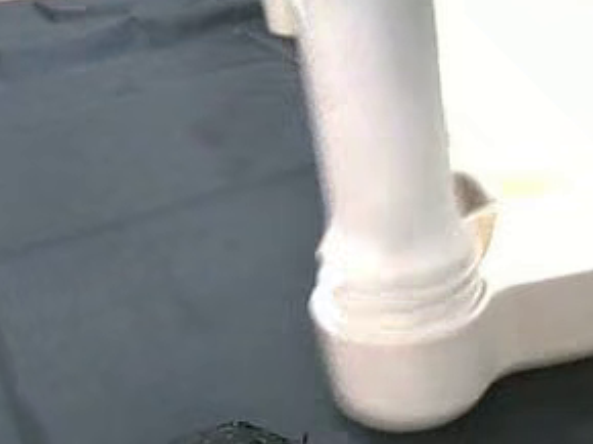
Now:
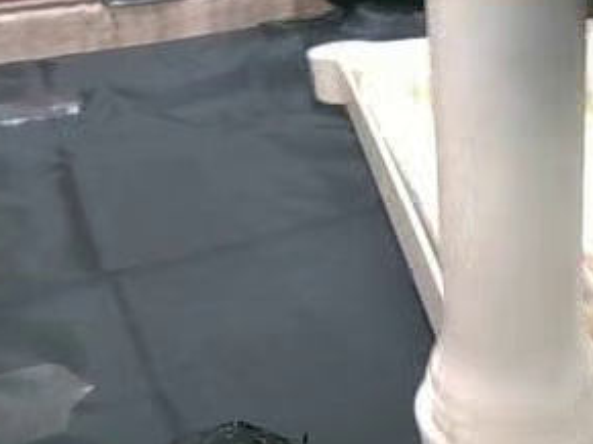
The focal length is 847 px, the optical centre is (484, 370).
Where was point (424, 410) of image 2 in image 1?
moved
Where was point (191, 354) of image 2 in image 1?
[52, 353]
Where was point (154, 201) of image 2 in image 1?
[21, 176]
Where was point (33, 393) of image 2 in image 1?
out of view
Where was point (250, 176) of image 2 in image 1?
[131, 146]
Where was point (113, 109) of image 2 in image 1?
out of view
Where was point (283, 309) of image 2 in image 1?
[160, 297]
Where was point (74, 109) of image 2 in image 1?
out of view
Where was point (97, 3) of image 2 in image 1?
out of view
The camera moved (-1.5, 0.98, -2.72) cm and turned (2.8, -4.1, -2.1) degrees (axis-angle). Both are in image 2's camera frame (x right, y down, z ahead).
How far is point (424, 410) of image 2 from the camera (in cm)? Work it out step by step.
Match in image 1: it moved, so can't triangulate
Depth ≈ 24.0 cm
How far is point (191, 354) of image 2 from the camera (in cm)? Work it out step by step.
Match in image 1: (52, 353)
Lens distortion: small
Without the rotation = (52, 353) rotated by (-2.8, 4.1, 2.1) degrees = (126, 380)
Parallax in x = 126 − 191 = -65 px
Pixels from centre = 126 − 484 = -358 px
Depth = (focal length × move right − pixels from centre × move ahead) ÷ parallax = (847 × (-1.5) − (-358) × (-2.72)) ÷ (-65) = (-1270.5 − 973.76) ÷ (-65) = -2244.26 ÷ (-65) = 34.5 cm
